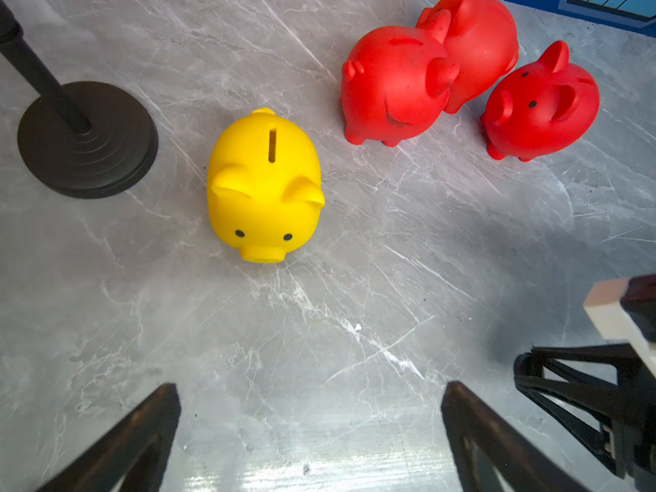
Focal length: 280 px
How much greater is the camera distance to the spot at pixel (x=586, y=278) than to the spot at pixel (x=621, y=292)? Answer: approximately 7.9 inches
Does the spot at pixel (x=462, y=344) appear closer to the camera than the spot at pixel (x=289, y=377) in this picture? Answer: no
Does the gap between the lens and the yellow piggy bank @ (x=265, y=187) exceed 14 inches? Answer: no
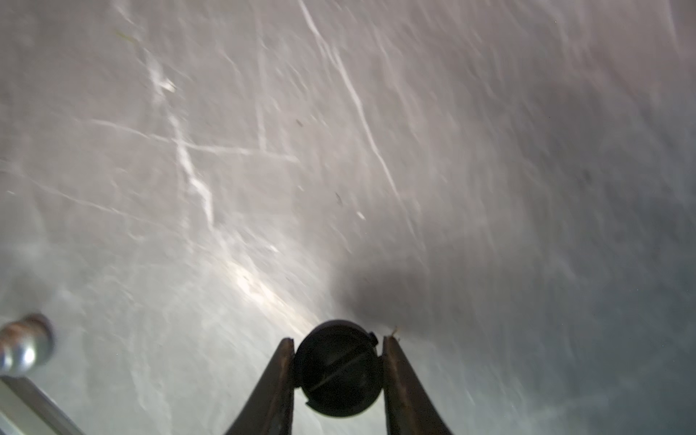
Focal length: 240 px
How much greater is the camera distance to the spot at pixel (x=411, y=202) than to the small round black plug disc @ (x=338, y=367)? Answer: approximately 1.5 inches
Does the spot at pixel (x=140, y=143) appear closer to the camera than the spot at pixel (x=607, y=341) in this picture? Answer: no
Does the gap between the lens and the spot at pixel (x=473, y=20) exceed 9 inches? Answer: no
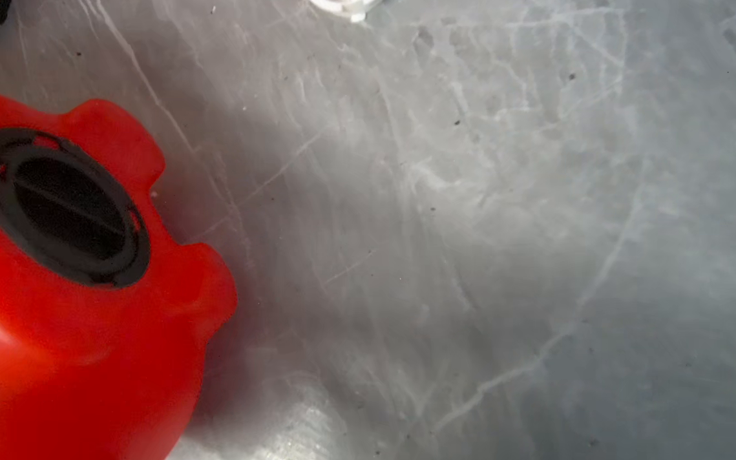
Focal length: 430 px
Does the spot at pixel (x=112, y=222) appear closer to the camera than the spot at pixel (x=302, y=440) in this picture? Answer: yes
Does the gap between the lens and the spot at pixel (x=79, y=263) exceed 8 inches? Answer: no
